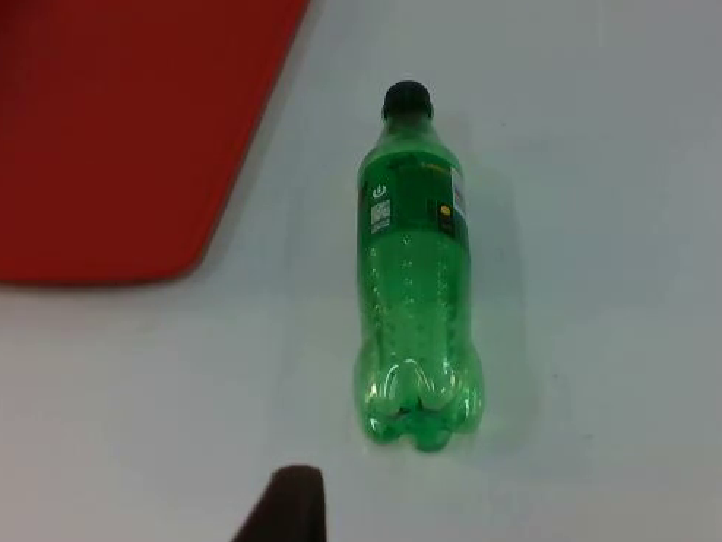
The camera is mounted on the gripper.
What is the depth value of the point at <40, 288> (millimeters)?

Around 521 mm.

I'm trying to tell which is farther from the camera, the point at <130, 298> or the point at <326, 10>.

The point at <326, 10>.

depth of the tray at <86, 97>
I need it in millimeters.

Around 631 mm.

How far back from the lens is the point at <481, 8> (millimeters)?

Around 673 mm.

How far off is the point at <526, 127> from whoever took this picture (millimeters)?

Around 583 mm.

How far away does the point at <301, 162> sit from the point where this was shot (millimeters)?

Around 576 mm.

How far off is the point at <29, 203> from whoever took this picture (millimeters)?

Around 564 mm.

